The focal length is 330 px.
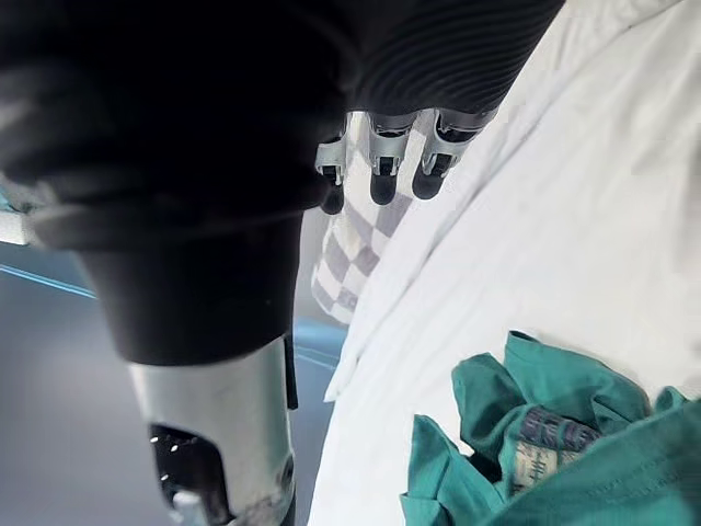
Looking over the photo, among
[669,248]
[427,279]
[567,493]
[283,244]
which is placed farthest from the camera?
[427,279]

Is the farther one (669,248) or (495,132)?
(495,132)

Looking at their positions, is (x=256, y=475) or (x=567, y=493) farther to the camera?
(x=567, y=493)

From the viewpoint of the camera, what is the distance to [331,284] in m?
1.093

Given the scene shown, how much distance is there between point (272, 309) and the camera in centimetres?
6.4

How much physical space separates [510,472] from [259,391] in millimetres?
216

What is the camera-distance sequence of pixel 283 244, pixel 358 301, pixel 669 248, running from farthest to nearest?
1. pixel 358 301
2. pixel 669 248
3. pixel 283 244

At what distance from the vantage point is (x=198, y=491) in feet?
0.207

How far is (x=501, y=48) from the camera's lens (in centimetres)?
7.0

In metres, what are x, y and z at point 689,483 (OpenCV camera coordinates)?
(0.142, 0.086, 0.129)

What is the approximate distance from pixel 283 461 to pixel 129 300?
48 mm

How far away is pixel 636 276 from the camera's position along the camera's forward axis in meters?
0.209

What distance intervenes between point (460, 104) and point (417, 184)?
85 millimetres

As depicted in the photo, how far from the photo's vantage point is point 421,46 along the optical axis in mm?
66

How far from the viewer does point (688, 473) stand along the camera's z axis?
13.1 cm

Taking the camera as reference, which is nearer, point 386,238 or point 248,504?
point 248,504

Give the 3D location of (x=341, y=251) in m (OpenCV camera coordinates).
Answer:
(-0.004, -0.068, 0.958)

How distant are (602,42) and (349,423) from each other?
868 millimetres

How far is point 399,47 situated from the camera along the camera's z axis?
0.213 feet

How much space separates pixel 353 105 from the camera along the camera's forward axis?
3.20 inches

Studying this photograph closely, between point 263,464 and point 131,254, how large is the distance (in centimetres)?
4.9

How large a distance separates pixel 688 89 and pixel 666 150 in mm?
62

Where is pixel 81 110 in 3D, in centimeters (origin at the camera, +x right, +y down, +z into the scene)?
(-3.4, -2.1, 4.3)
